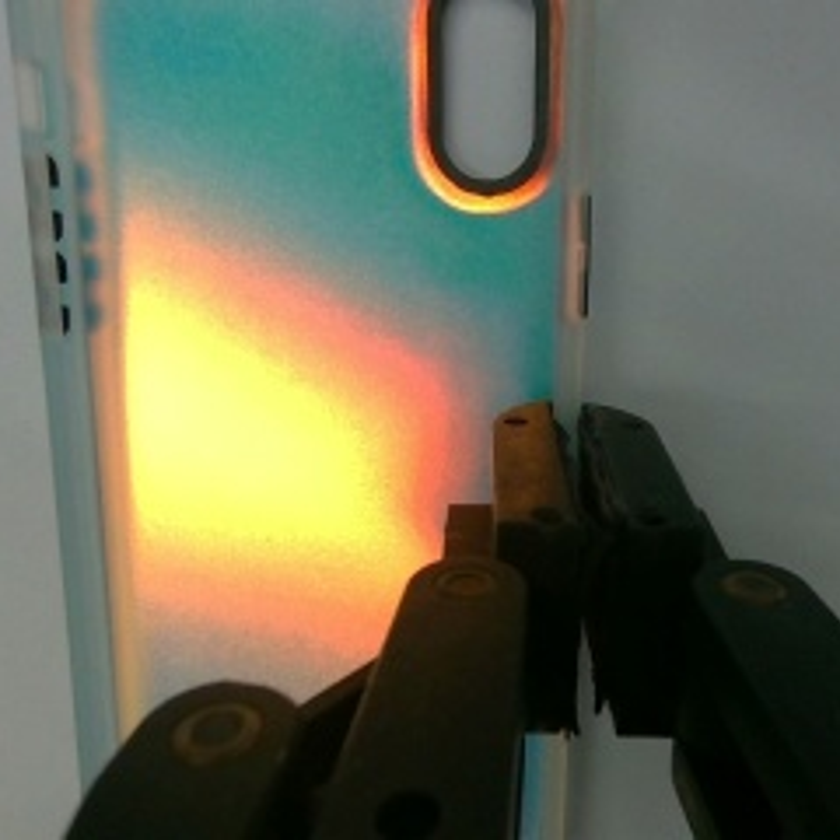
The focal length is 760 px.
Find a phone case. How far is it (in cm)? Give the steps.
Position in the image: (316, 295)
Endpoints: (50, 383), (575, 383)
Apparent size = 575 - 50 = 525 px
Physical size: about 7.7 cm
Distance = focal length * physical size / apparent size = 760 * 7.7 / 525 = 11.1 cm
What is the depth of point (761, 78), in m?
0.098
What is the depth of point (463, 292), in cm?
10.5
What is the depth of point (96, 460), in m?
0.114
